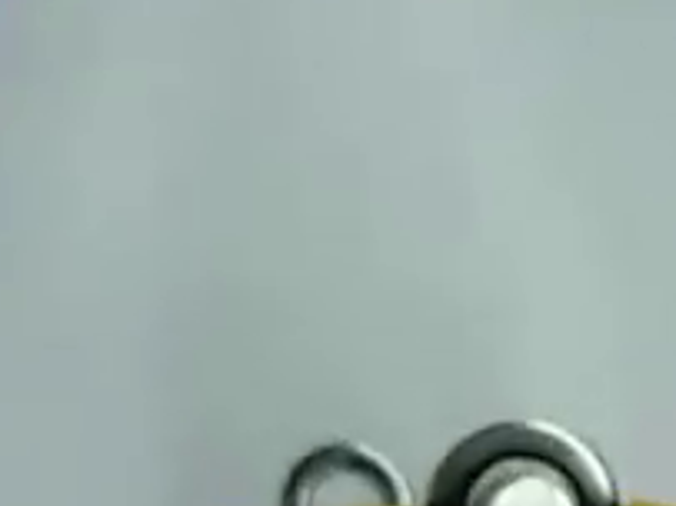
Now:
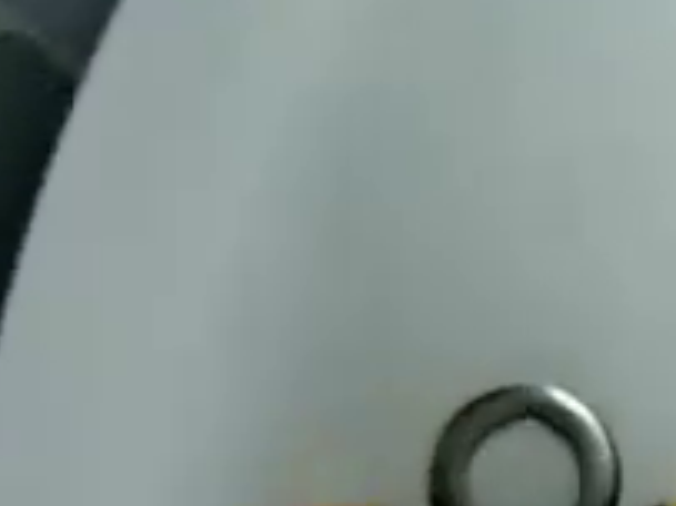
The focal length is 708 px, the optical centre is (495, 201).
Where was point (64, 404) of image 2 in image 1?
out of view
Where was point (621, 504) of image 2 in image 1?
out of view
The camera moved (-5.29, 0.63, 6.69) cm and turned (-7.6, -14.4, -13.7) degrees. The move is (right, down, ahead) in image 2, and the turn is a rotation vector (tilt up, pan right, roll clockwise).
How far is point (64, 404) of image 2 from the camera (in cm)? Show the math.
In image 1: out of view, so can't triangulate
Depth by eye ≈ 13.4 cm
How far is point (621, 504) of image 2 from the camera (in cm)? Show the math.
In image 1: out of view, so can't triangulate
Depth by eye ≈ 12.3 cm
